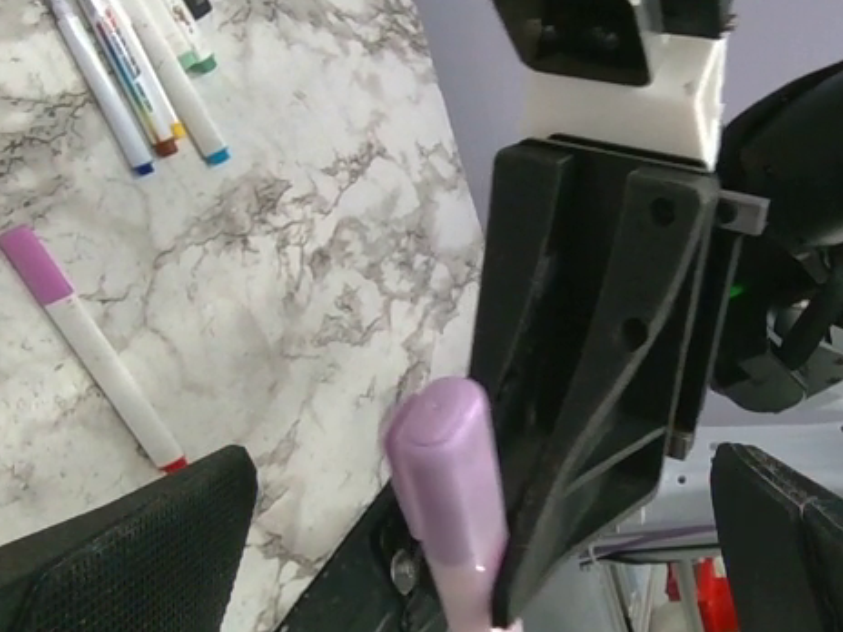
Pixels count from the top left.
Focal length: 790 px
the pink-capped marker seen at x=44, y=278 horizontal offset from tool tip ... 17.8 cm to the left
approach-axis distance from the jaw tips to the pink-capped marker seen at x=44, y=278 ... 14.2 cm
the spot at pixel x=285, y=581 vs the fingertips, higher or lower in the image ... lower
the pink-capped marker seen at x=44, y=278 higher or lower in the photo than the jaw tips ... higher
